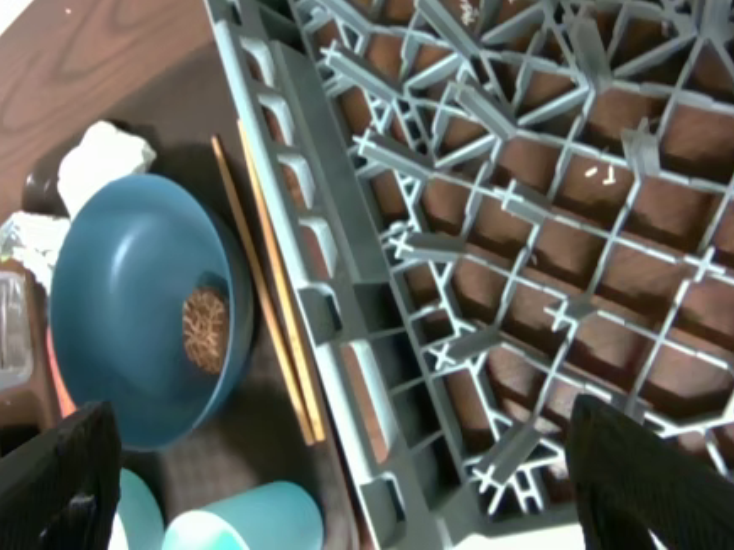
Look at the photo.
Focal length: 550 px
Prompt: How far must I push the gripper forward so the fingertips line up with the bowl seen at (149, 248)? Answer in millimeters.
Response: 343mm

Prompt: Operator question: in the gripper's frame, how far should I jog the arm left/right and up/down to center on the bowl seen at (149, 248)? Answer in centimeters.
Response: 17.1cm to the left / 12.4cm down

